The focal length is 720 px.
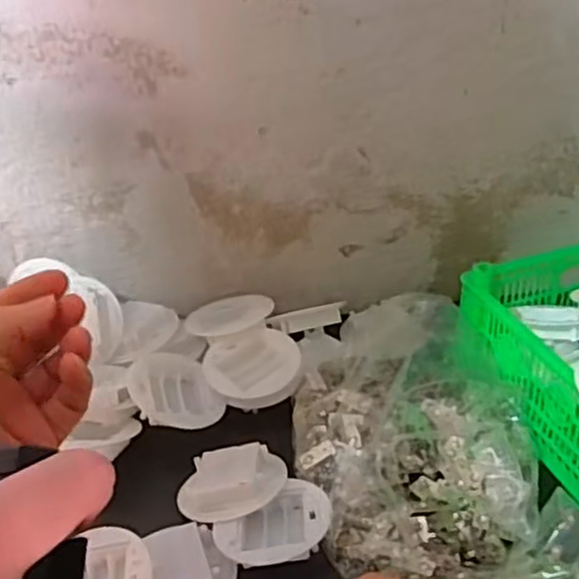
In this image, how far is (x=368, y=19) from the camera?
624 millimetres

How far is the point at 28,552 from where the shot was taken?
196mm

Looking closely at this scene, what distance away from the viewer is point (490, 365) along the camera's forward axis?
24.62 inches

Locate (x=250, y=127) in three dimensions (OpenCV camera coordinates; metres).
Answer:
(-0.033, -0.139, 0.659)

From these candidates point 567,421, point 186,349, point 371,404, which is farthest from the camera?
point 186,349

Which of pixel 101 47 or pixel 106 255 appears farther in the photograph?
pixel 106 255

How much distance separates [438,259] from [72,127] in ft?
1.227

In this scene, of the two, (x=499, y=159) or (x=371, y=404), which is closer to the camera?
(x=371, y=404)

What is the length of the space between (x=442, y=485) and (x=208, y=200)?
337 millimetres

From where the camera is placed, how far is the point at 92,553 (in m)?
0.488

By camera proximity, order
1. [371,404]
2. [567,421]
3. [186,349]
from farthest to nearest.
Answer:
[186,349]
[371,404]
[567,421]

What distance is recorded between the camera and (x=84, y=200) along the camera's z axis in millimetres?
678

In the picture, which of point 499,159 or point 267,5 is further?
point 499,159

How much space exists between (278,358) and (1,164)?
0.294 meters

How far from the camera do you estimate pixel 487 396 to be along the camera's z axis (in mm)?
605

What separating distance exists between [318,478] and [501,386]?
0.185 metres

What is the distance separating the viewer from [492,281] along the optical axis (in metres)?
0.631

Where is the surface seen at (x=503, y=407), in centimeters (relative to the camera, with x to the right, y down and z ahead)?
(18.6, 10.5, 60.5)

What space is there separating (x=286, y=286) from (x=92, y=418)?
0.788 feet

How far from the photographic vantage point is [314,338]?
0.705m

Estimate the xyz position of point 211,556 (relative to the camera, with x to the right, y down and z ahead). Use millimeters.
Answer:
(-56, 194, 501)

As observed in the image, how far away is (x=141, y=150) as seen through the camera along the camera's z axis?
65.6cm

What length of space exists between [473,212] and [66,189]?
15.34 inches
